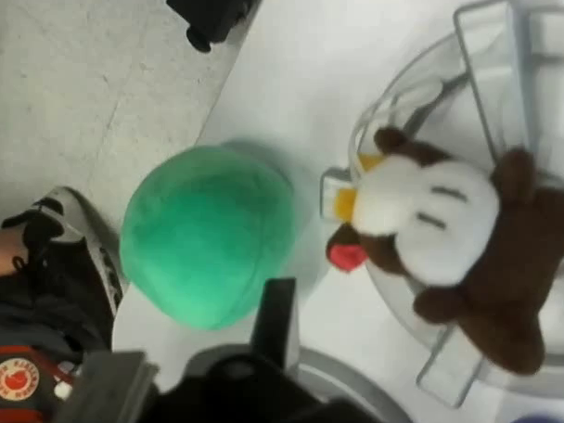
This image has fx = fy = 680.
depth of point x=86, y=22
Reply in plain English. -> 91.9 cm from the camera.
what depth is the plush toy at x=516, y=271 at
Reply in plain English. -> Around 19.0 cm.
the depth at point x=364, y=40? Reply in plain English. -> Estimated at 24.1 cm.
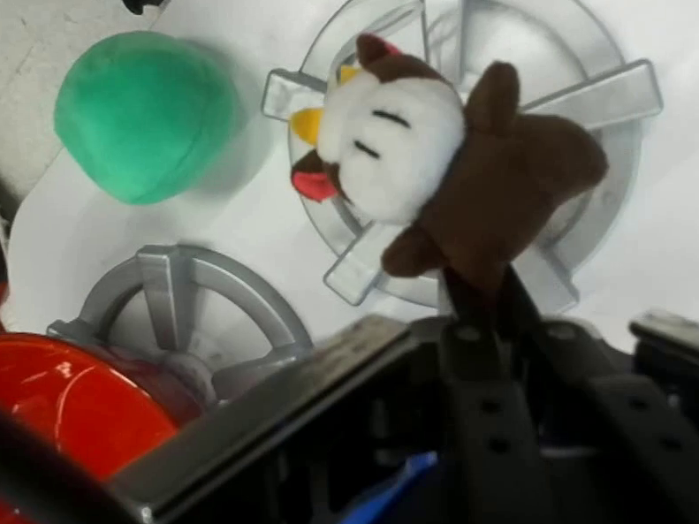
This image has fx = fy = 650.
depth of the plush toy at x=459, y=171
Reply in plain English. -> 15.5 cm from the camera.
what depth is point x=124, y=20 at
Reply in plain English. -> Around 79.2 cm.
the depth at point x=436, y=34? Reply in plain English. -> Estimated at 23.3 cm.
